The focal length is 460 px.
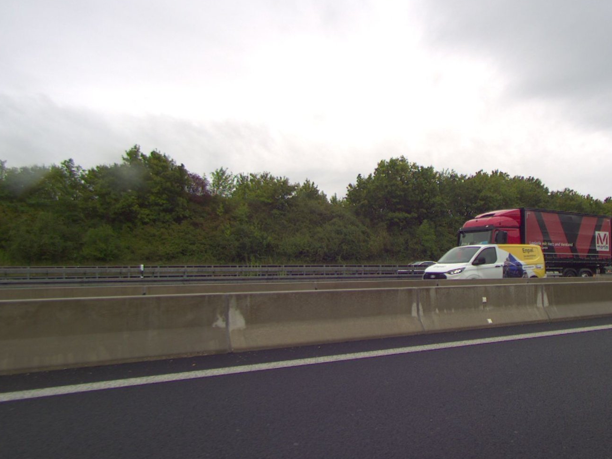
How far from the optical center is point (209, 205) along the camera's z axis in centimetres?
5150

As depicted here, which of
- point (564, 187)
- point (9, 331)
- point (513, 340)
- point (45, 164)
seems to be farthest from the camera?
point (564, 187)

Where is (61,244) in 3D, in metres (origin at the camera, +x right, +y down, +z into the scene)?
(-22.03, 1.31, 44.44)

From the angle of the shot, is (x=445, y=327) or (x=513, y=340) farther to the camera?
(x=445, y=327)

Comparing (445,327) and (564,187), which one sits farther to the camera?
(564,187)

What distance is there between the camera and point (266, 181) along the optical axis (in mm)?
59729

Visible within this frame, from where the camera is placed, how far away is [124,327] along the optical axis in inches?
248

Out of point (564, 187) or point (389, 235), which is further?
point (564, 187)

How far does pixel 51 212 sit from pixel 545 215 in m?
42.1

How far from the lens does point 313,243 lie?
50459 millimetres

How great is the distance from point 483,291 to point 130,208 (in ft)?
150

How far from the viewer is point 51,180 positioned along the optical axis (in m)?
47.8

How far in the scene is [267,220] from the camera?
5280cm

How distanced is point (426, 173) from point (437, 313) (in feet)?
182

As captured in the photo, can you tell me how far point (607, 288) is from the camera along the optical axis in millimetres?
10895

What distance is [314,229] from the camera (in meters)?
53.1

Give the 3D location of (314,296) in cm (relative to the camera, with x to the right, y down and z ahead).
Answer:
(15, 104, 746)

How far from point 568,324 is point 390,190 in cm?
5000

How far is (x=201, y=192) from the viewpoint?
53873mm

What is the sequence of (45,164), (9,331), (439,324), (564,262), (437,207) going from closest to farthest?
1. (9,331)
2. (439,324)
3. (564,262)
4. (45,164)
5. (437,207)

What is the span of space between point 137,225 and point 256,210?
12452mm

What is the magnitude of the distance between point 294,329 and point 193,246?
42.0 meters

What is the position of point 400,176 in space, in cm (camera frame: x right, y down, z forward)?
(1295, -693, 6270)
